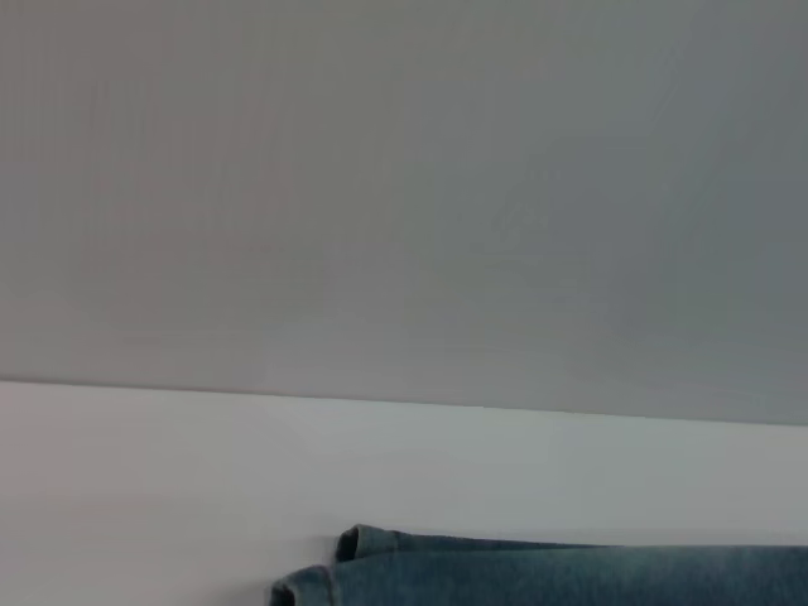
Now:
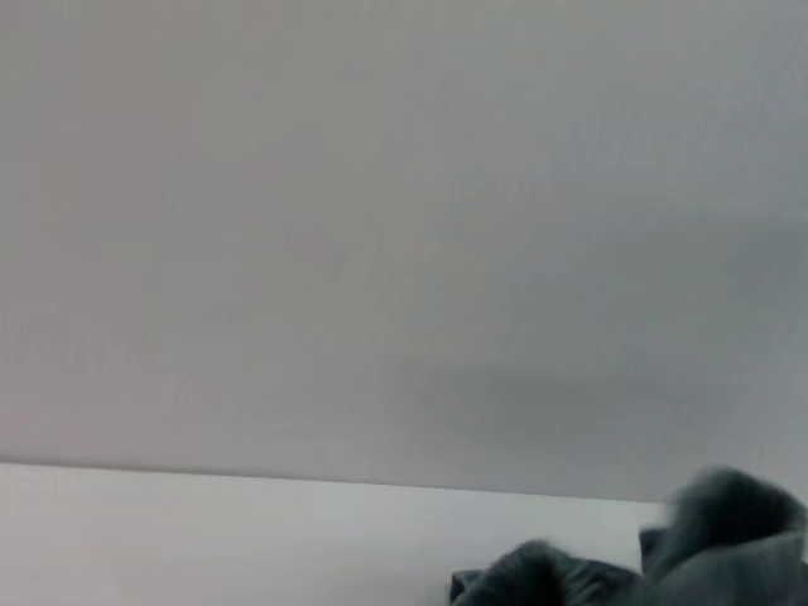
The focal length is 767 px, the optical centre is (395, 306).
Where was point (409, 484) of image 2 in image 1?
[306, 394]
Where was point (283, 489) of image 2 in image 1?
[156, 401]
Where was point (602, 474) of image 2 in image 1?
[521, 388]
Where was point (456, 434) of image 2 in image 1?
[358, 348]
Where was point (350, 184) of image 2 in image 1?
[209, 59]
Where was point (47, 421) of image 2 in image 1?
out of view
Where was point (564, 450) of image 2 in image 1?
[481, 365]
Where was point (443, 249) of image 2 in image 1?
[337, 146]
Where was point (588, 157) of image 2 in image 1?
[525, 38]
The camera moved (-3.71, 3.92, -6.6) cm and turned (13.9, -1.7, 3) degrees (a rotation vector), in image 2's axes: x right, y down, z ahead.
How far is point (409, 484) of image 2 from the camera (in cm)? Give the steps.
Same point in image 1: (306, 394)
Lens distortion: small
Without the rotation = (306, 394) rotated by (-13.9, 1.7, -3) degrees = (334, 596)
Shift in y = 596 - 484 = 112 px
Pixels from centre = 596 - 306 = 290 px
Depth = (focal length * move down - pixels from centre * move ahead) / shift = (767 * 3.92 - 290 * (-6.6)) / 112 = (3006.64 - (-1914)) / 112 = 4920.64 / 112 = 43.9 cm
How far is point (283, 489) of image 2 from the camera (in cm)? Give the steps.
Same point in image 1: (156, 401)
Lens distortion: small
Without the rotation = (156, 401) rotated by (-13.9, 1.7, -3) degrees = (177, 611)
Shift in y = 611 - 489 = 122 px
Pixels from centre = 611 - 306 = 305 px
Depth = (focal length * move down - pixels from centre * move ahead) / shift = (767 * 3.92 - 305 * (-6.6)) / 122 = (3006.64 - (-2013)) / 122 = 5019.64 / 122 = 41.1 cm
